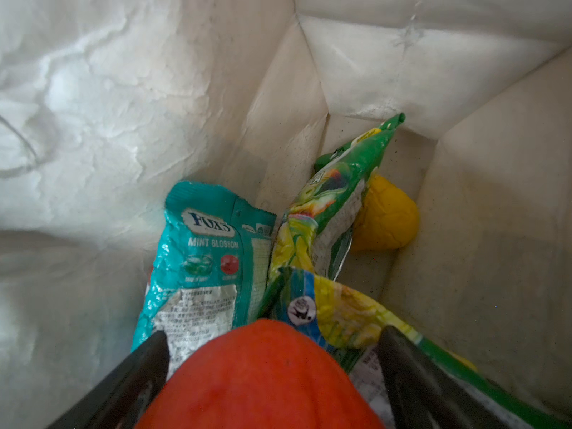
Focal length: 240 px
Measured from the camera, point <58, 397> is 0.10 m away.
How much farther point <380, 398> is than point <161, 67> from the camera: 0.02 m.
With point <55, 35> set to zero depth, point <461, 60> sits at 0.07 m.
The z-distance from the camera to point <50, 99> is 0.06 m.
Point <7, 217> appears at a camera distance of 0.07 m.
